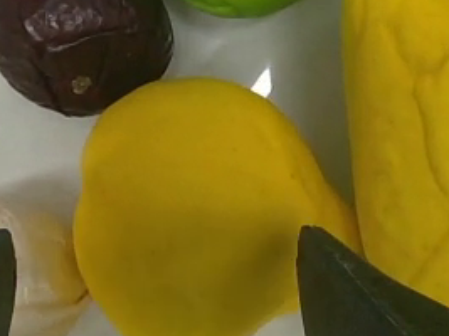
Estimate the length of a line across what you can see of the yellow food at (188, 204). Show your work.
Real size ≈ 6.8 cm
Edge pixels: (118, 101), (266, 319)
Apparent size = √((266 - 118)² + (319 - 101)²) = 263 px
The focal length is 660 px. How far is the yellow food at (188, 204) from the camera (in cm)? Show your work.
Depth = focal length × real size / apparent size = 660 × 6.8 / 263 = 17.1 cm
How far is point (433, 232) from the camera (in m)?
0.16
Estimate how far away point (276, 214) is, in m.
0.16
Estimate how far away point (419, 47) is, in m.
0.15
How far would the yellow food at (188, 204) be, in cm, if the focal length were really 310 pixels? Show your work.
Depth = focal length × real size / apparent size = 310 × 6.8 / 263 = 8.0 cm
